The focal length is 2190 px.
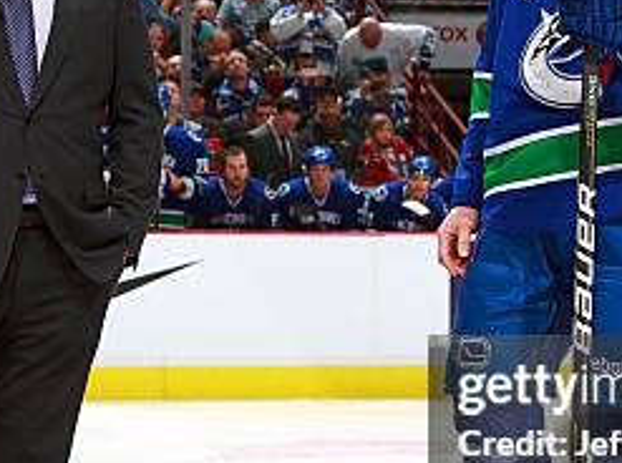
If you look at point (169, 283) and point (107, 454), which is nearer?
point (107, 454)

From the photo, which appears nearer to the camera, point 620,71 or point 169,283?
point 620,71

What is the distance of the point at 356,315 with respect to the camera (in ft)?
42.0

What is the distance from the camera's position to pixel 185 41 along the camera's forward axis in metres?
13.1

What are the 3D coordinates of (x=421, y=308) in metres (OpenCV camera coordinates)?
(0.65, 0.45, 12.82)

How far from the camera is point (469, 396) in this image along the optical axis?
14.5 ft

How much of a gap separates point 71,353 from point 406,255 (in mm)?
8645

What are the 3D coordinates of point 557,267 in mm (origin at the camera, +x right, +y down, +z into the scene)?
(497, 73, 4412)

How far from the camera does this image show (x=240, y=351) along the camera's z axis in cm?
1263

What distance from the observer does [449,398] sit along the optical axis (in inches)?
181

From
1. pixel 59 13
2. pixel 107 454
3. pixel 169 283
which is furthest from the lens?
pixel 169 283

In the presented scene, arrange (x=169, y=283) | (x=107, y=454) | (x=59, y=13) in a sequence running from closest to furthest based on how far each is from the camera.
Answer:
(x=59, y=13) < (x=107, y=454) < (x=169, y=283)

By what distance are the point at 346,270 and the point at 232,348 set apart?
2.66 feet

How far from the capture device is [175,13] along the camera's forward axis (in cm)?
1311

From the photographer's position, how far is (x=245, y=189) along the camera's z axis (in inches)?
502

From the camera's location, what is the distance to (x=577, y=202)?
4.12 meters

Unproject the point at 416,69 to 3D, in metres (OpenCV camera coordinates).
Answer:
(0.68, -1.04, 14.01)

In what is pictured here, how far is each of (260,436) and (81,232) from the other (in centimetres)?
667

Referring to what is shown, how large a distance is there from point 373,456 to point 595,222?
222 inches

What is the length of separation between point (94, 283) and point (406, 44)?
32.7 ft

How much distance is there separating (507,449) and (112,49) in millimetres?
1127

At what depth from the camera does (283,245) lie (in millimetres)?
12664
